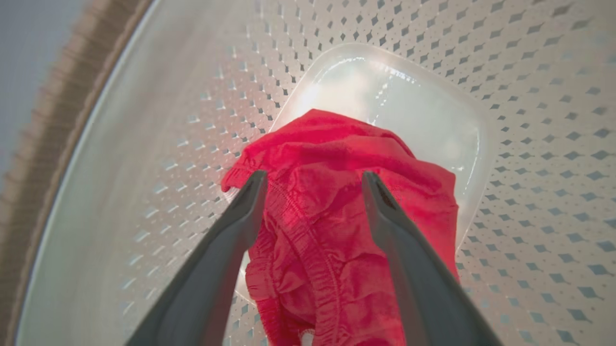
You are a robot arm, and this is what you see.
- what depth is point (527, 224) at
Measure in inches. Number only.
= 6.5
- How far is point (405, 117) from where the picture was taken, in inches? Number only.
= 8.3
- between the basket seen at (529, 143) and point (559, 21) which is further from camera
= basket seen at (529, 143)
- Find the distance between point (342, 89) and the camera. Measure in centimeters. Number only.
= 21.2
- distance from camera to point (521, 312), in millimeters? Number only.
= 141
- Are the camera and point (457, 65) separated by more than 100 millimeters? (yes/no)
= yes
